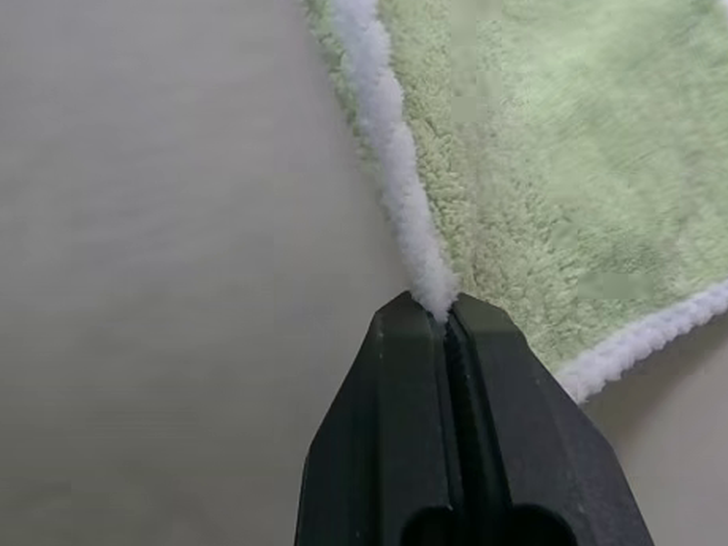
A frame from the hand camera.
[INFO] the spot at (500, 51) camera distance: 130 millimetres.
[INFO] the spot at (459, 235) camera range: 102 millimetres.
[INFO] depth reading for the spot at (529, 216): 115 millimetres.
